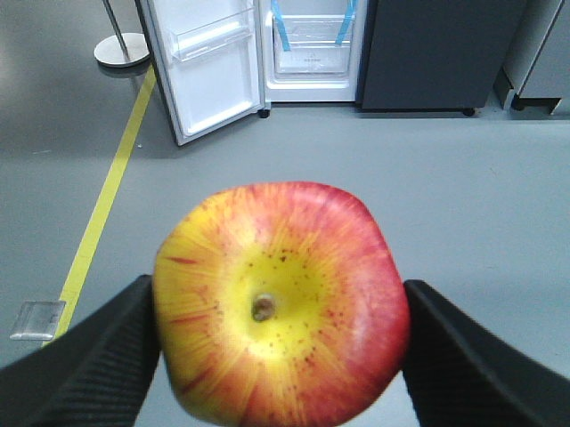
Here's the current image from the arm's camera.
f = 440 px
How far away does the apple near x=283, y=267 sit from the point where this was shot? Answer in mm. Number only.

104

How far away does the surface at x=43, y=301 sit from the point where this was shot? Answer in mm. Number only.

1261

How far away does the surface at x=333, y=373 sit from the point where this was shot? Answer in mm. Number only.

97

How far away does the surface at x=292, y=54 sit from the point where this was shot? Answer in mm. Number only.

1693

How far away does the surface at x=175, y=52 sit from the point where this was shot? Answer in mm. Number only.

1322

